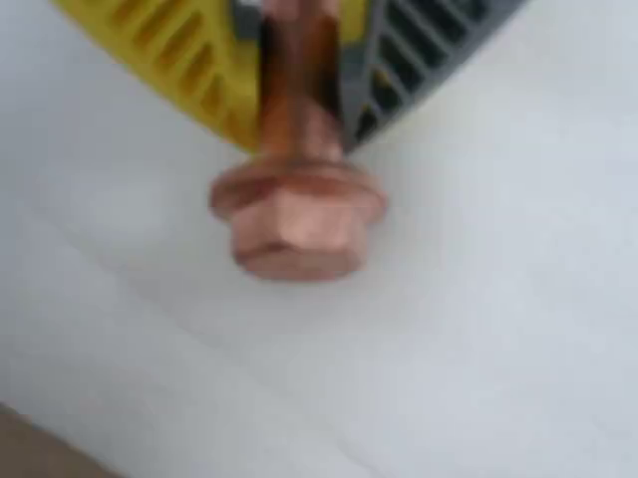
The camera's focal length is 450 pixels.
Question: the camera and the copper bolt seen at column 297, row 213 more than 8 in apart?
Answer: no

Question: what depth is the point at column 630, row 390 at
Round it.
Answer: 14 cm

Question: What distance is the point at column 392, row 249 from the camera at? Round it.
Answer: 12 cm

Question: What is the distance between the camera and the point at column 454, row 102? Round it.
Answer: 12 cm

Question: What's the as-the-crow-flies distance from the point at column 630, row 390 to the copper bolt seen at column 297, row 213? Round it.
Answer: 13 cm

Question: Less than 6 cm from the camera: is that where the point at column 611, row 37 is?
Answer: no

